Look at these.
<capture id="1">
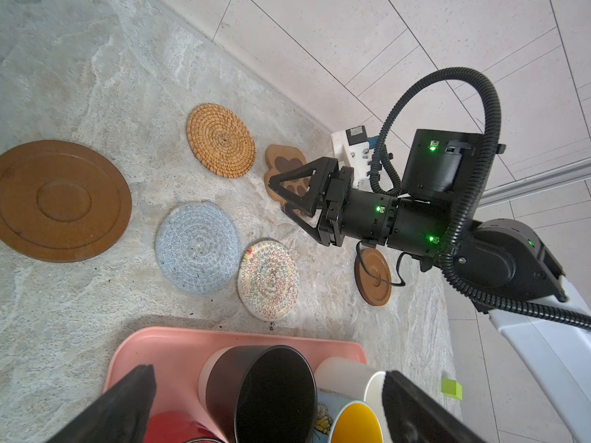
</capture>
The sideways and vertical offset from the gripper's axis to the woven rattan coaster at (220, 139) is 6.7 cm left and 4.3 cm up.
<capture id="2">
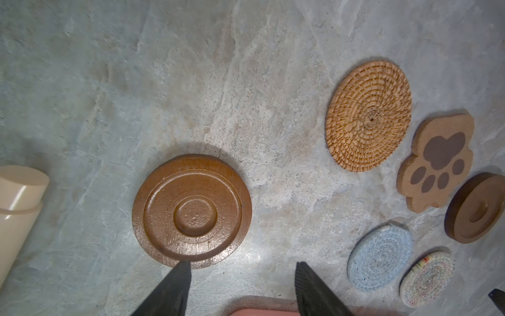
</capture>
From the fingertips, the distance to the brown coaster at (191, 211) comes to 9.5 cm.
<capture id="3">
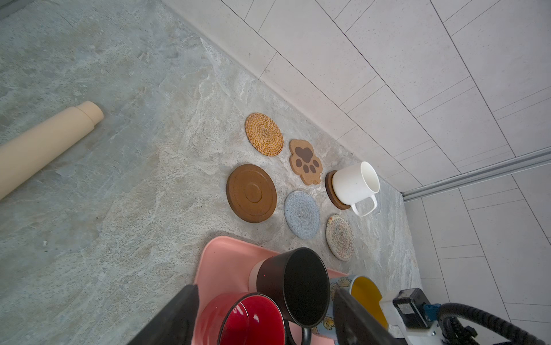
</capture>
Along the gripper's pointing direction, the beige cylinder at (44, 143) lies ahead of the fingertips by 15.3 cm.
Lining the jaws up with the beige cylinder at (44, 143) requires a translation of 24.4 cm left and 2.9 cm up.
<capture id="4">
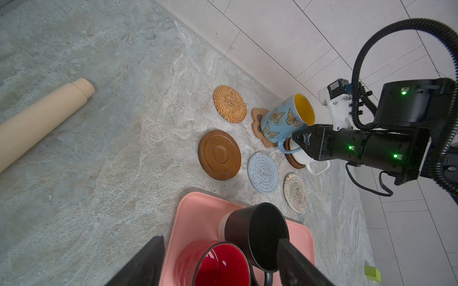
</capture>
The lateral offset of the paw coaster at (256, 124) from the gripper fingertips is 10.8 cm right.
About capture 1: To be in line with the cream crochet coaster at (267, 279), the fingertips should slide 0.1 cm right.
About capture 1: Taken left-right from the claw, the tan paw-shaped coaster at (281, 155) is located 2.6 cm right.
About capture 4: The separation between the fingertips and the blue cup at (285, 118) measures 36.6 cm.
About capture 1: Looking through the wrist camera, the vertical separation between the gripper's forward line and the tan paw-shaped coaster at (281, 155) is 1.2 cm up.
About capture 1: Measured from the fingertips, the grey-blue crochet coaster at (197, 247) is 22.7 cm away.
